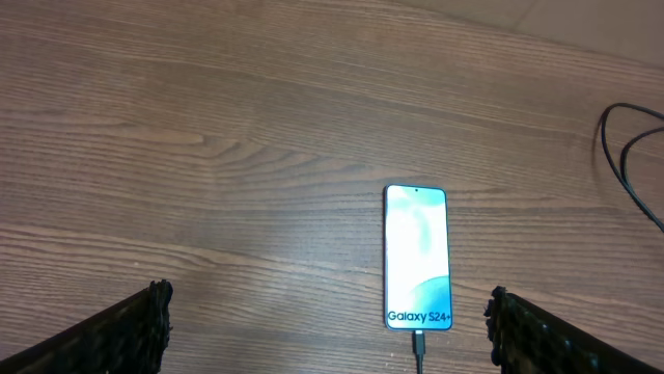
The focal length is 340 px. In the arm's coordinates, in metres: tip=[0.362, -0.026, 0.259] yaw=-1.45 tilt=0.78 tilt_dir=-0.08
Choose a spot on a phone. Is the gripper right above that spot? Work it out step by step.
Phone: at (418, 284)
Spot straight below the gripper: (280, 296)
Gap right in the picture: about 0.147 m
Gap up in the picture: about 0.013 m
Picture right, in the arm's axes = (cos(yaw), sin(yaw)) = (cos(-1.45), sin(-1.45)) = (0.121, -0.993)
Picture up, in the arm's axes = (-sin(yaw), cos(yaw)) = (0.993, 0.121)
Move = gap right * picture right + gap up * picture up = 0.147 * (0.121, -0.993) + 0.013 * (0.993, 0.121) = (0.031, -0.144) m
Target = tip + move = (0.362, -0.026) + (0.031, -0.144) = (0.393, -0.170) m
Distance to move = sqrt(0.031^2 + (-0.144)^2) = 0.147 m
Lined up (within 0.02 m)? 0.147 >= 0.02, so no
